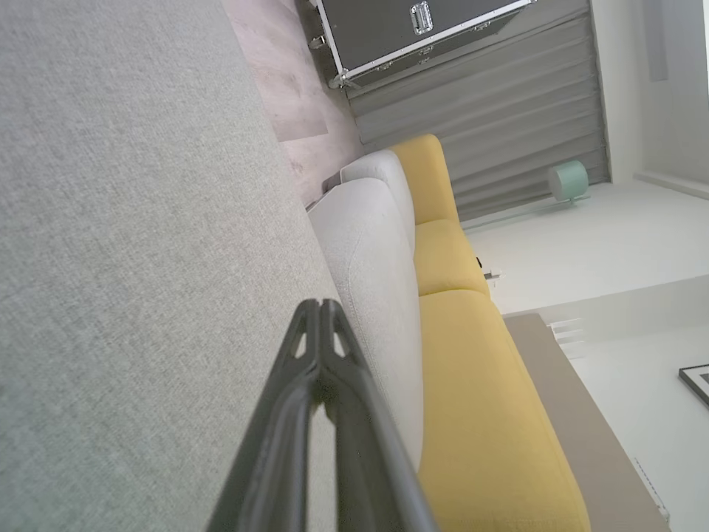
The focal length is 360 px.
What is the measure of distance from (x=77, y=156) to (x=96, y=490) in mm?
122

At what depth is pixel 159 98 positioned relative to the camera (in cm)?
18.6

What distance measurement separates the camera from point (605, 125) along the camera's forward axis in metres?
3.27

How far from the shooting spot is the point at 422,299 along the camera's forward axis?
175.4cm

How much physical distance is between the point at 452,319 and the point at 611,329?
3.303 ft

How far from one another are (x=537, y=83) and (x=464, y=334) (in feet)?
9.19

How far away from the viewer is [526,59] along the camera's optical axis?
3164mm

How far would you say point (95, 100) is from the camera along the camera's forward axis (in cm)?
14.4

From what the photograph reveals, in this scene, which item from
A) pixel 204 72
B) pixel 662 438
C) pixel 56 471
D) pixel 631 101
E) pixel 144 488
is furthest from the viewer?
pixel 631 101

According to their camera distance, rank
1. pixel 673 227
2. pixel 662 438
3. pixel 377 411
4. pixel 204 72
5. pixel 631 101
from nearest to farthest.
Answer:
pixel 377 411, pixel 204 72, pixel 662 438, pixel 673 227, pixel 631 101

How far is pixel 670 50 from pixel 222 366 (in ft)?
12.36

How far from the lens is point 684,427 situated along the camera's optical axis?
4.616ft

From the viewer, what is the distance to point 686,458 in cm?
129.9

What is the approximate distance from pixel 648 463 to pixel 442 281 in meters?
1.03

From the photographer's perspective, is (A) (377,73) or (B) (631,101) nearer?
(A) (377,73)

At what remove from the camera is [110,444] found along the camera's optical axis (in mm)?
114

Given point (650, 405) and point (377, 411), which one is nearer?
point (377, 411)

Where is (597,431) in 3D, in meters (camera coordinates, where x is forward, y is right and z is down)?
(1.214, 0.793, 0.540)

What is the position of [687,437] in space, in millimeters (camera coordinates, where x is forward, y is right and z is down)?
(1368, 1231, 634)

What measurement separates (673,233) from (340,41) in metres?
2.29

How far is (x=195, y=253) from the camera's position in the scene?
0.18m

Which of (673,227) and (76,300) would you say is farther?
(673,227)

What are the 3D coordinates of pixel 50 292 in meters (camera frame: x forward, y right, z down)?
(0.107, -0.100, 0.009)
